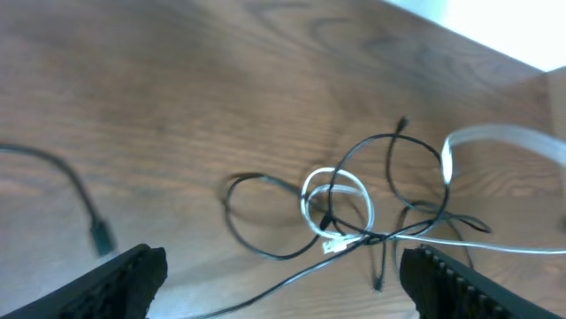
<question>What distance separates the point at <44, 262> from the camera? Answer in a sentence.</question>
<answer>Looking through the camera, the point at <44, 262> is about 24.9 centimeters away.</answer>
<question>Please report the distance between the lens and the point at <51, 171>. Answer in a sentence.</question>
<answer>The depth at the point at <51, 171> is 26.0 centimeters.</answer>
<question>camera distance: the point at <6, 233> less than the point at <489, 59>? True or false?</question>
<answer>true</answer>
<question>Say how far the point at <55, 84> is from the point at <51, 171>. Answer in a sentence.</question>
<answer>Between the point at <55, 84> and the point at <51, 171>, the distance is 8.3 centimeters.</answer>
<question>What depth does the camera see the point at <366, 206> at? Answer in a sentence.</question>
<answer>In this image, the depth of the point at <366, 206> is roughly 43.2 centimeters.</answer>
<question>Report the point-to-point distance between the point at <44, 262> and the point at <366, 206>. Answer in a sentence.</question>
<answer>Going straight from the point at <44, 262> to the point at <366, 206> covers 38.1 centimeters.</answer>
